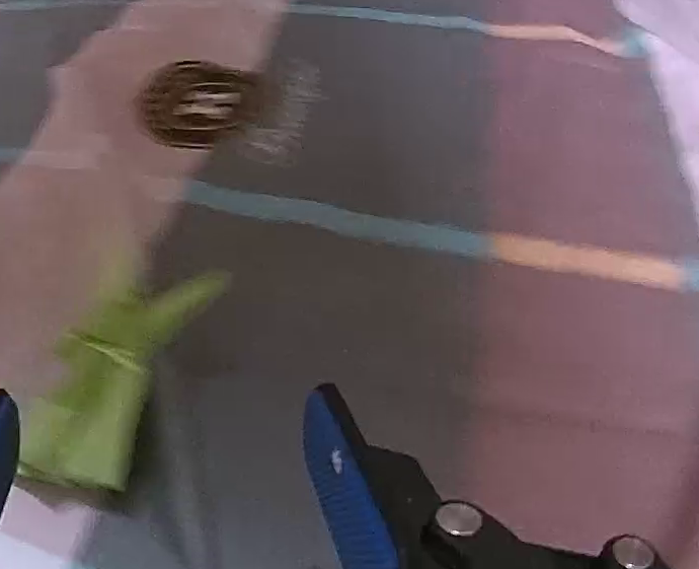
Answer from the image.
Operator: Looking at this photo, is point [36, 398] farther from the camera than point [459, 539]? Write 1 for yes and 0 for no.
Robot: 1
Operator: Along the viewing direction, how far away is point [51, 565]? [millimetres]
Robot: Looks like 186 millimeters.
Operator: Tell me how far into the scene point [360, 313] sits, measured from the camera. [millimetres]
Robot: About 264 millimeters from the camera.
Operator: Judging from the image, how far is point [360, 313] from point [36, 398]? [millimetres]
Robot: Best guess: 139 millimeters.
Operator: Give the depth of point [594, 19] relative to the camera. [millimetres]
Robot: About 432 millimeters.
